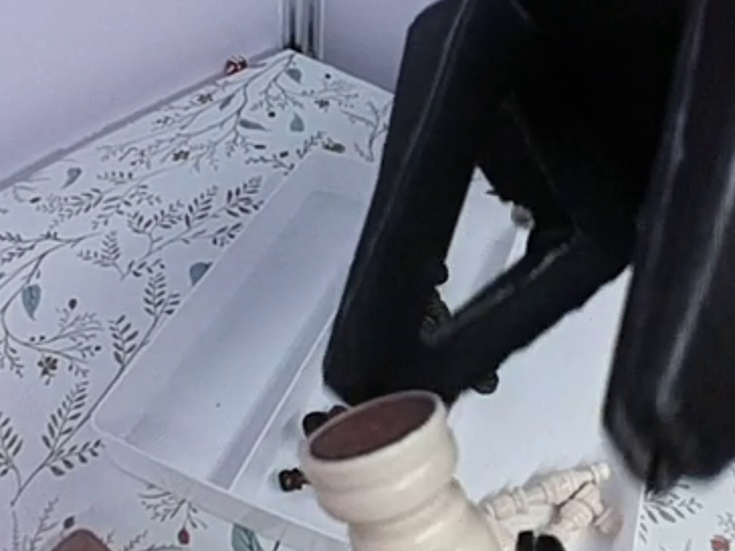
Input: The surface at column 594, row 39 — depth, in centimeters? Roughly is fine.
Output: 11 cm.
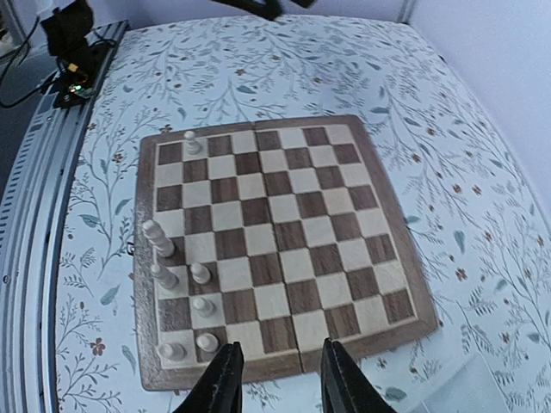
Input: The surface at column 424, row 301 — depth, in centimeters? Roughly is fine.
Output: 26 cm.
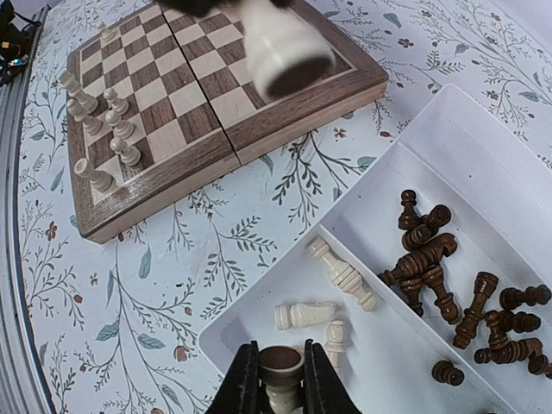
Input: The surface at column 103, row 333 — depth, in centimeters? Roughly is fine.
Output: 19 cm.
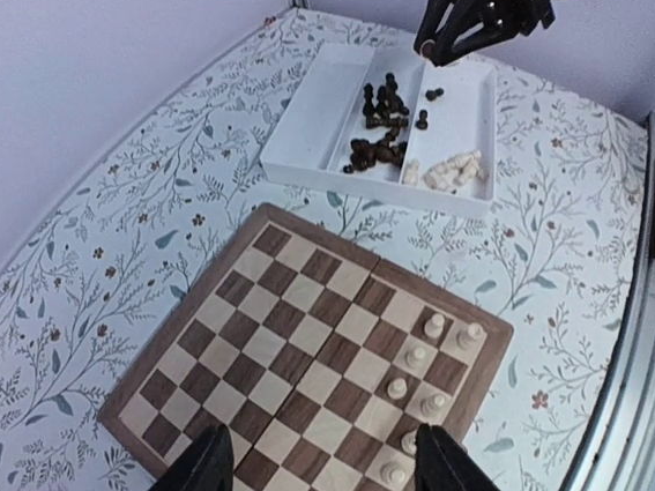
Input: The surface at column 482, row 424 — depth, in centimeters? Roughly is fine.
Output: 31 cm.
